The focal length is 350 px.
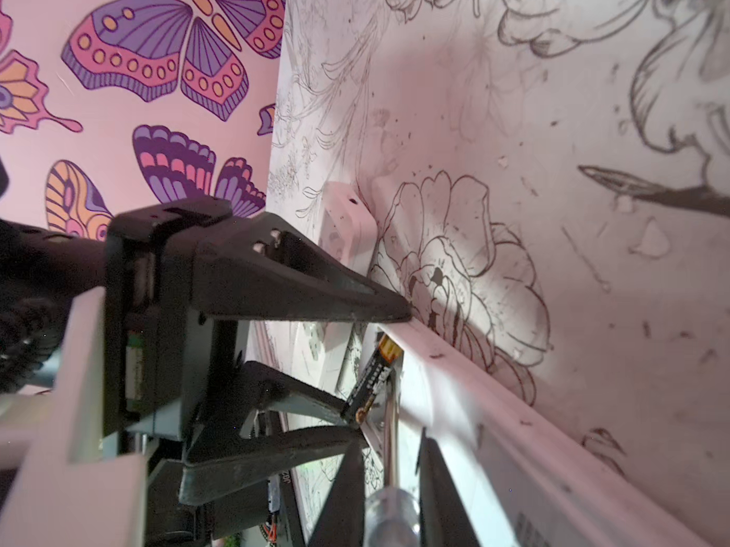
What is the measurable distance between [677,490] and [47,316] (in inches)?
7.26

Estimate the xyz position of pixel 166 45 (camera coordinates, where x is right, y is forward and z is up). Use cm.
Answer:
(-22.1, 40.5, 24.1)

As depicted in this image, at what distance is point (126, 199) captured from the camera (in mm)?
479

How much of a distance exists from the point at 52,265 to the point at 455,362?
150mm

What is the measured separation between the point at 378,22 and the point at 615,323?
0.18 meters

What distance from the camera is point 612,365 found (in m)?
0.08

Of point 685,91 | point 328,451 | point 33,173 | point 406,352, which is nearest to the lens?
point 685,91

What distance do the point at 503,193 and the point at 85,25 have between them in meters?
0.48

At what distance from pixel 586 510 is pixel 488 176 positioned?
0.09 m

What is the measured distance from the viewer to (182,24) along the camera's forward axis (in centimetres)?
40.0

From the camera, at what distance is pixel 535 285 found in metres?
0.10

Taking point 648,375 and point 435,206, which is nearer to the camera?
point 648,375

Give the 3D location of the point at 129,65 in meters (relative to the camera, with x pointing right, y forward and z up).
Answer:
(-0.259, 0.405, 0.217)

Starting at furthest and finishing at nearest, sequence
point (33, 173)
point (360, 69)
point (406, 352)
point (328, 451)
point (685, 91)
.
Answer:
point (33, 173) > point (360, 69) > point (328, 451) > point (406, 352) > point (685, 91)

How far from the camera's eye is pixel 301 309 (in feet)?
0.42

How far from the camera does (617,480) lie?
0.08 m

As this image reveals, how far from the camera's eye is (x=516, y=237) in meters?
0.10

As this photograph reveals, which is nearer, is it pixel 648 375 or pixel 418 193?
pixel 648 375

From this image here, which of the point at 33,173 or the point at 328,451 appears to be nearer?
the point at 328,451

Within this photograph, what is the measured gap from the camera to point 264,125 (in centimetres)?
48.9

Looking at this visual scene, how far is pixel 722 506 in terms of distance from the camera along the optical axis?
0.06 m

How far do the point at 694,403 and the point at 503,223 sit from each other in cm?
6.1

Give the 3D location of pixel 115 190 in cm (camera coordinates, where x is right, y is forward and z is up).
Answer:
(-31.3, 46.9, 10.0)
